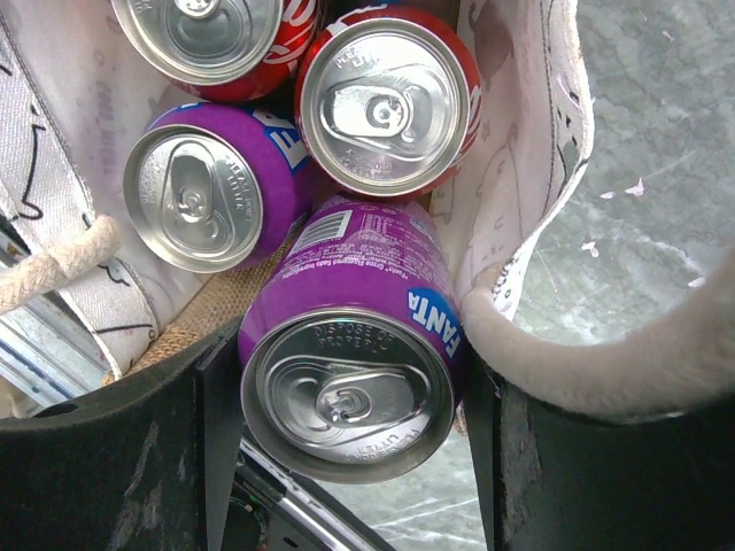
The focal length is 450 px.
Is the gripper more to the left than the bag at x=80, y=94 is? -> No
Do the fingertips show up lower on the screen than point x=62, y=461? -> No.
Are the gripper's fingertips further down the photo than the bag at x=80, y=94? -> Yes.
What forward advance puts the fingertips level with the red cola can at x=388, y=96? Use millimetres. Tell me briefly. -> The approach depth from the fingertips to the red cola can at x=388, y=96 is about 50mm.
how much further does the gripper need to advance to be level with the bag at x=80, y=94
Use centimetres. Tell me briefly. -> The axial distance from the jaws to the bag at x=80, y=94 is 7.7cm.
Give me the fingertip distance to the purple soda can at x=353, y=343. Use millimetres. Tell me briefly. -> The purple soda can at x=353, y=343 sits 45mm from the gripper's fingertips.
